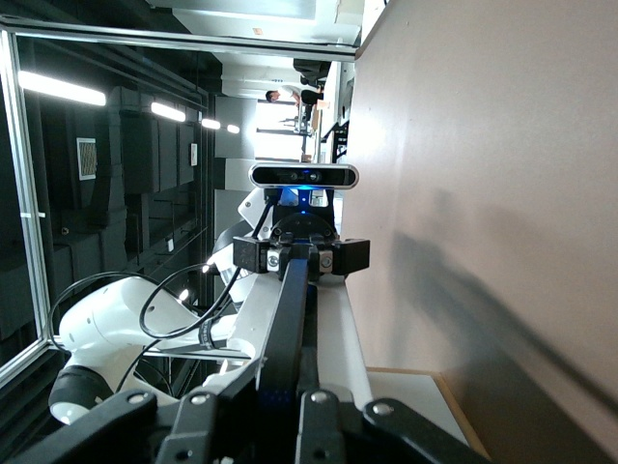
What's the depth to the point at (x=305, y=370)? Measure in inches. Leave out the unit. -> 5.4
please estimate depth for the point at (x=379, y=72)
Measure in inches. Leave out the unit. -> 32.7
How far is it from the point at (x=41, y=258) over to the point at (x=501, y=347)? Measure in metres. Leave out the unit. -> 1.629
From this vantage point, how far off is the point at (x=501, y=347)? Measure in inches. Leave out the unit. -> 11.1
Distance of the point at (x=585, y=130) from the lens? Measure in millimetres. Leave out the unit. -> 209
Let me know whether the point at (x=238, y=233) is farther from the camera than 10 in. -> Yes.
